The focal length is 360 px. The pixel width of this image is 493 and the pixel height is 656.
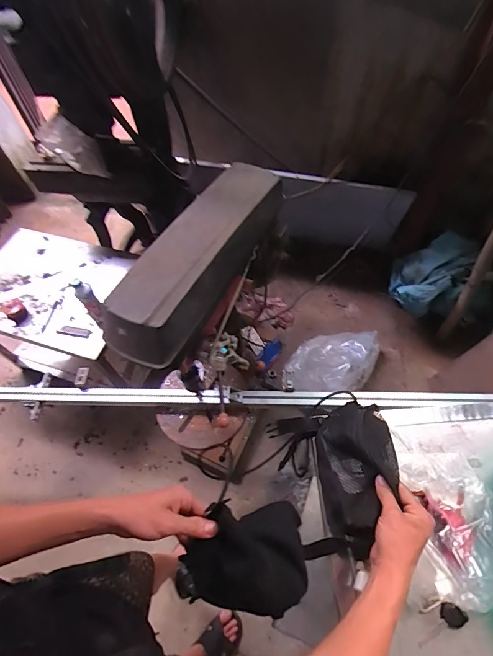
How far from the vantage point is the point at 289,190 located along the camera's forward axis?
4.803 feet

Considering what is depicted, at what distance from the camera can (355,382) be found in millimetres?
1498

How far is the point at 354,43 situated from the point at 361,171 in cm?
51.1

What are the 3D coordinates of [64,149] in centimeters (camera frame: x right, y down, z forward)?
(-56.3, -55.2, 111.0)

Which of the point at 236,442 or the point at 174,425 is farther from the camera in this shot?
the point at 236,442

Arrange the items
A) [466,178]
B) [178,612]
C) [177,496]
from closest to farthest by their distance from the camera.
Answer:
[177,496], [178,612], [466,178]

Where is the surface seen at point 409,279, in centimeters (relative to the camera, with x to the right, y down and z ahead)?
(72.5, -21.4, 159.8)

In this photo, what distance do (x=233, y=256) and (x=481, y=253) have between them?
1018 millimetres

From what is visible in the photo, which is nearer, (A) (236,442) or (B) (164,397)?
(B) (164,397)

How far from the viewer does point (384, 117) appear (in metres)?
1.299

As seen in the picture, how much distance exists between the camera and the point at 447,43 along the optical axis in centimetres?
111.4

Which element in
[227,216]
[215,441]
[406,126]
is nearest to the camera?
[227,216]

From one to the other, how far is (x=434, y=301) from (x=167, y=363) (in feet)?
4.012

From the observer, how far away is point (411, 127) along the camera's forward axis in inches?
54.85

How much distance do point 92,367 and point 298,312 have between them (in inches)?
36.71

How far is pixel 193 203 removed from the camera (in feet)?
2.495

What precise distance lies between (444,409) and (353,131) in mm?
1120

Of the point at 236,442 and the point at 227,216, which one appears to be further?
the point at 236,442

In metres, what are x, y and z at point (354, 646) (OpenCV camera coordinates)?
(0.110, 0.327, 0.368)

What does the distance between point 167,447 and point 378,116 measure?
1.485m

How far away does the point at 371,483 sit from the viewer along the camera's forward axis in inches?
21.11

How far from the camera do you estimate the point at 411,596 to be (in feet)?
1.704

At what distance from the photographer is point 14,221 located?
2076 millimetres
